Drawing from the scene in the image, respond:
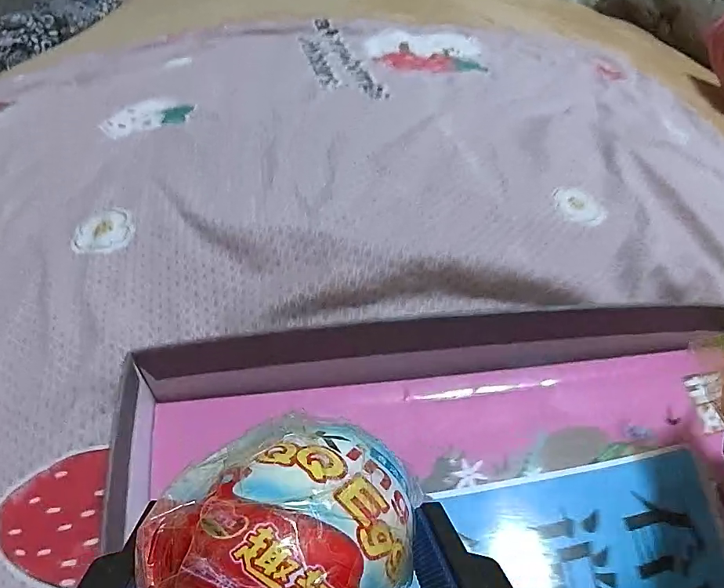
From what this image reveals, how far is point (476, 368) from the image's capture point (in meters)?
0.188

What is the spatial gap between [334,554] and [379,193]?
0.212 m

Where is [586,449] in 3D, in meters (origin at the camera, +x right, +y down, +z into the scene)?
(0.090, 0.056, 0.169)

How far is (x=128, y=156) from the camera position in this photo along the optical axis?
285 millimetres

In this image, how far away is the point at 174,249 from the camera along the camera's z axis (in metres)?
0.220

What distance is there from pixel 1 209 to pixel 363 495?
0.992ft

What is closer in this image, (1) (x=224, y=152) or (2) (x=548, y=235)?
(2) (x=548, y=235)

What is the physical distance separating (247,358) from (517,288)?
0.125 metres

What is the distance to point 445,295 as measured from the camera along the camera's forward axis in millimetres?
208

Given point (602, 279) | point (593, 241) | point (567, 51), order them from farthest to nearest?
point (567, 51) > point (593, 241) > point (602, 279)

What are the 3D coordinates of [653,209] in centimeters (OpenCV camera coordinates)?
(19.6, -6.5, 28.1)

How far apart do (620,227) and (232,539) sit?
0.899 feet

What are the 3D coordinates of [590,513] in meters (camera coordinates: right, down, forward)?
(0.087, 0.076, 0.151)

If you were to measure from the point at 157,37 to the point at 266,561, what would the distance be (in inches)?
25.06

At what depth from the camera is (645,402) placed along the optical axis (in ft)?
0.610

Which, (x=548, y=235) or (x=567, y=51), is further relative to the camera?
(x=567, y=51)

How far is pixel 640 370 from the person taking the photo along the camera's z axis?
19.7cm

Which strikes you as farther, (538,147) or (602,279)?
(538,147)

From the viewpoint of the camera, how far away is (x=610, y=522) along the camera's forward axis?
5.85 inches

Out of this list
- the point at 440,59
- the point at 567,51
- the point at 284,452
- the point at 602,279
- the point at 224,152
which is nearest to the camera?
the point at 284,452

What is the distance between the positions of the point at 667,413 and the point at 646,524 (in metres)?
0.056

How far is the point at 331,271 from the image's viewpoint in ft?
0.693

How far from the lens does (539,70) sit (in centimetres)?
46.8
